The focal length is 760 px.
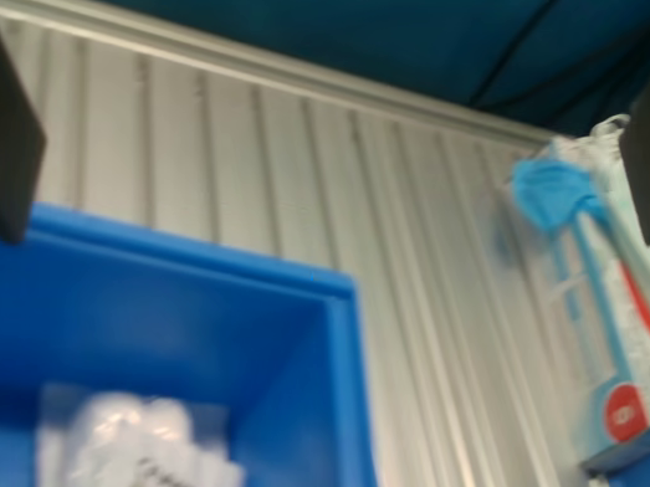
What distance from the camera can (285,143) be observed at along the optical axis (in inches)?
20.72

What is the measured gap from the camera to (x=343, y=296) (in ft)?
0.985

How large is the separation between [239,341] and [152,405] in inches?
2.03

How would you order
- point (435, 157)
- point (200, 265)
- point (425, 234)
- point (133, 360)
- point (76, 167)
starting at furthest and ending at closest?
point (435, 157), point (425, 234), point (76, 167), point (133, 360), point (200, 265)

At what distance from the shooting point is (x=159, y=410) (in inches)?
13.02

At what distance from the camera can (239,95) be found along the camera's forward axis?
53.3 cm

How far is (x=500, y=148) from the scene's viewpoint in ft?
2.111

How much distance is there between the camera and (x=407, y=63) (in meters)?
0.671

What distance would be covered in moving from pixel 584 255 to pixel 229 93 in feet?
0.870

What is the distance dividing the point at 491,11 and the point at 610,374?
1.081 feet

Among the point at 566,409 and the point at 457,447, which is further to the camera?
the point at 566,409

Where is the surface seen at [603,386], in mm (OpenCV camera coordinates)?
(170, 88, 468)

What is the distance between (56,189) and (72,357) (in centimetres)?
13.1

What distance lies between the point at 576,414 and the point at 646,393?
0.053m

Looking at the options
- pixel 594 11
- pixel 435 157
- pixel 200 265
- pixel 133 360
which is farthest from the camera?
pixel 594 11

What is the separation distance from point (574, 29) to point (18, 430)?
1.828ft

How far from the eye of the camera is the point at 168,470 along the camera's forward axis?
0.307m

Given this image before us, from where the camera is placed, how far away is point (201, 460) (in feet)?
1.053

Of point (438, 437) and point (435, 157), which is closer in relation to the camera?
point (438, 437)

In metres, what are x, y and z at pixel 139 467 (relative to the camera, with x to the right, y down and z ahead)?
(-0.073, 0.089, 0.299)

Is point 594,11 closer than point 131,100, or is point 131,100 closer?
point 131,100

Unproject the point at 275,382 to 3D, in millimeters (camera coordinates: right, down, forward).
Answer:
(-22, 62, 336)

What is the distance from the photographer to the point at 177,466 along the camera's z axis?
311 mm
